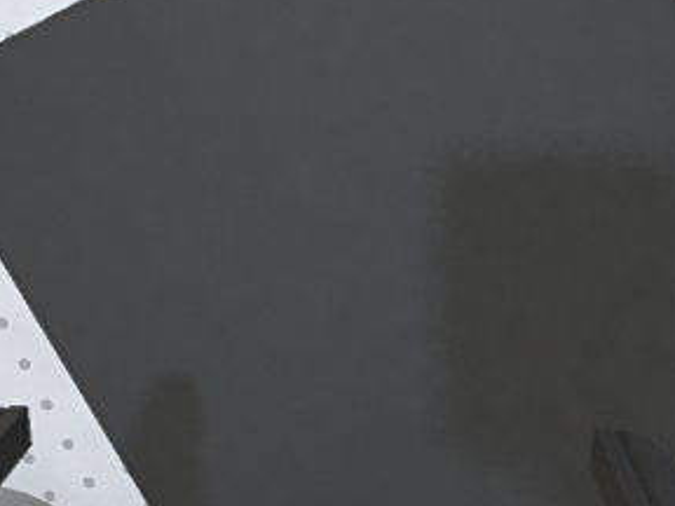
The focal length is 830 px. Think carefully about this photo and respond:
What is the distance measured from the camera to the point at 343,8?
0.455 ft

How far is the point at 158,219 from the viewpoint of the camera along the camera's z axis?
0.154m

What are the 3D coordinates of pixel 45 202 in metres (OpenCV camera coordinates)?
(-0.053, -0.009, 0.155)

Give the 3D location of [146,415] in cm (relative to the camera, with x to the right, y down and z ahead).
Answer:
(-3.7, 3.2, 16.6)

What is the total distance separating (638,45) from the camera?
13.6 centimetres

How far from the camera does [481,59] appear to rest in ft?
0.456

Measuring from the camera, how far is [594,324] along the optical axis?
0.496 feet

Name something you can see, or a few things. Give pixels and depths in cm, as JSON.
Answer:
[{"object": "box", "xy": [397, 214], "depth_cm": 14.9}]

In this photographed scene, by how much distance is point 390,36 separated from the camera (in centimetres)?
13.9

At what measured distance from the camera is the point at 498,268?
15.0cm

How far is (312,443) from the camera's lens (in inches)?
6.47
